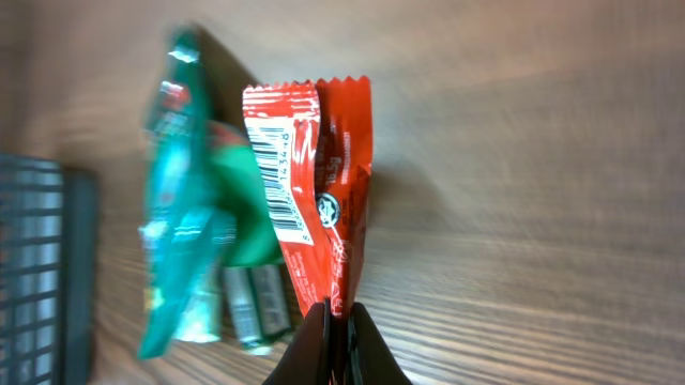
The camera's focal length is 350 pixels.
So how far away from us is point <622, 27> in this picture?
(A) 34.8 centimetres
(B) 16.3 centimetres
(B)
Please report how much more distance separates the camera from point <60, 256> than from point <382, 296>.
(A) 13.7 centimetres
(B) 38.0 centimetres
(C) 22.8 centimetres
(C)
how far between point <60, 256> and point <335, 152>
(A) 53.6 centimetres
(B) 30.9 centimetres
(A)
